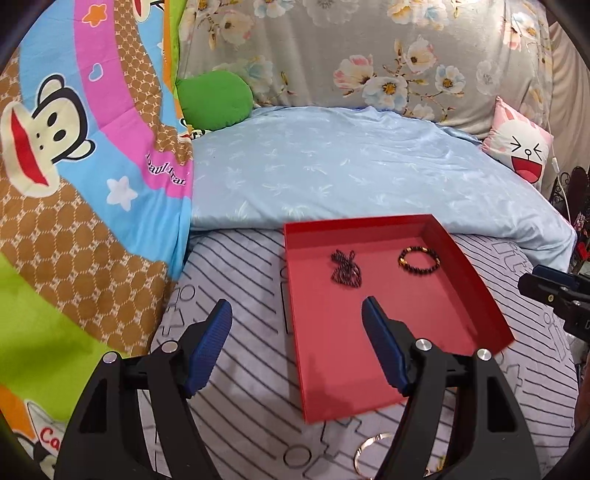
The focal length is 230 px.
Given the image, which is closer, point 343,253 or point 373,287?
point 373,287

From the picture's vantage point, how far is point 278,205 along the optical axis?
35.5 cm

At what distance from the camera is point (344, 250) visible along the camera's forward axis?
1.076ft

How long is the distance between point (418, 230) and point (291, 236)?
0.207 m

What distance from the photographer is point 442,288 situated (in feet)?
0.875

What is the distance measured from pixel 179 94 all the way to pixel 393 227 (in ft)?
2.785

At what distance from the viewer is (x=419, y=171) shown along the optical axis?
18.41 inches

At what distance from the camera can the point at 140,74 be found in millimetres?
331

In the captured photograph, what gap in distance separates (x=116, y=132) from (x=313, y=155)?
43.9cm

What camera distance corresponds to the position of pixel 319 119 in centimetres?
79.9

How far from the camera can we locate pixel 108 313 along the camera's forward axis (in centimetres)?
21.4

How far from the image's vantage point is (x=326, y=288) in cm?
28.0

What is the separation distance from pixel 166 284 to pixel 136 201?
0.150m

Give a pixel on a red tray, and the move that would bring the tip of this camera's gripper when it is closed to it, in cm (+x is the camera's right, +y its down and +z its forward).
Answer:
[350, 357], offset (5.8, 8.8, 8.0)

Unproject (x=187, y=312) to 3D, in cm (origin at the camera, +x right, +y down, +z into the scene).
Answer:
(-13.5, 9.0, 25.2)

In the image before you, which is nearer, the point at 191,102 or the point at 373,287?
the point at 373,287

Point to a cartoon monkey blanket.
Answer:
[73, 185]

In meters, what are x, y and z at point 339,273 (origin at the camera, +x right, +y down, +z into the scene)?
(0.059, 0.044, 0.291)

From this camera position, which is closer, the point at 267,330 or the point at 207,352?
the point at 207,352

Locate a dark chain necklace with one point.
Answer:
(346, 268)
